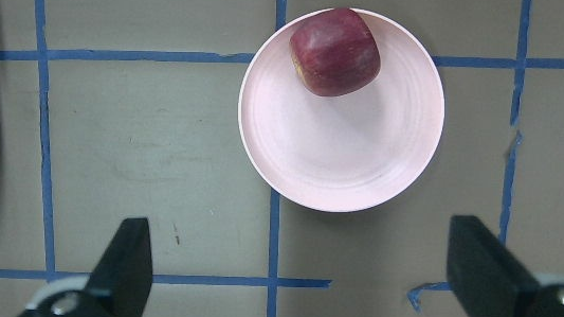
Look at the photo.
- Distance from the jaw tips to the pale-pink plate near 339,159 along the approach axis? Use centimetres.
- 33.6 cm
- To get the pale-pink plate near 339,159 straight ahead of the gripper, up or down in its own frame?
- down
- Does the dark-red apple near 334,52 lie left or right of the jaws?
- right
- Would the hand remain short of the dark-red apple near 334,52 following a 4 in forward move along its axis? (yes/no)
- yes
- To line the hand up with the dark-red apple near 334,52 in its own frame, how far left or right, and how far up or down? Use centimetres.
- right by 4.3 cm, up by 3.2 cm
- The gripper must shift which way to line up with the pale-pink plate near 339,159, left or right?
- right
